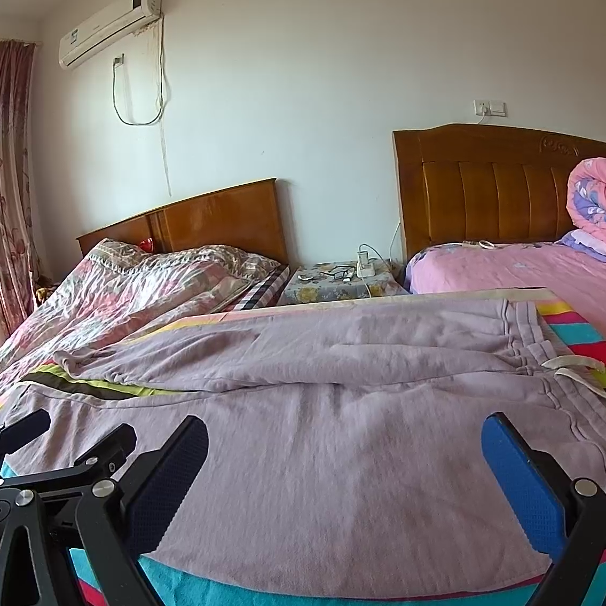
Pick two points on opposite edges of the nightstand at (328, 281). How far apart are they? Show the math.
Real span ≈ 48.4 cm
Opposite edges: (286, 285), (393, 276)
Span in the image = √((393 - 286)² + (285 - 276)²) = 107 px
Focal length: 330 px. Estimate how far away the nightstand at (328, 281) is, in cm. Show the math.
Depth = focal length · real span / span in the image = 330 · 48.4 / 107 = 149.3 cm
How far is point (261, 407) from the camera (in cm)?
38.5
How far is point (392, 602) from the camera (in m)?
0.17
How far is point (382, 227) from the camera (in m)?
1.67
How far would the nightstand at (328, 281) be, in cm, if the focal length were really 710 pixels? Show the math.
Depth = focal length · real span / span in the image = 710 · 48.4 / 107 = 321.2 cm
